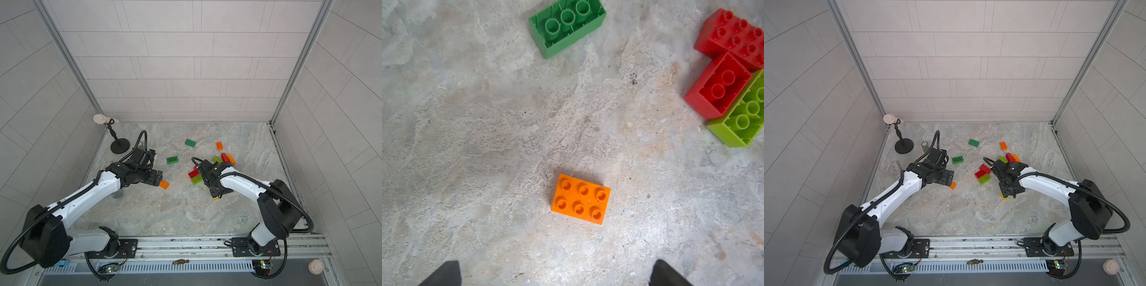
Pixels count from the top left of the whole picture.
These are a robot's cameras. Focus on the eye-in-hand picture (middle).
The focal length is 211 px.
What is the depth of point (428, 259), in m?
0.191
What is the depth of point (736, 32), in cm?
20.1
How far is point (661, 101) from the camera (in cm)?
21.1
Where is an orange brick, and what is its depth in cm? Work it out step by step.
Location: (580, 198)
Opposite edges: (555, 191), (606, 206)
Span in the image = sqrt((606 - 555)^2 + (206 - 191)^2) = 53 px
Real span ≈ 4.7 cm
Distance from the camera = focal length * real span / span in the image = 211 * 4.7 / 53 = 18.7 cm
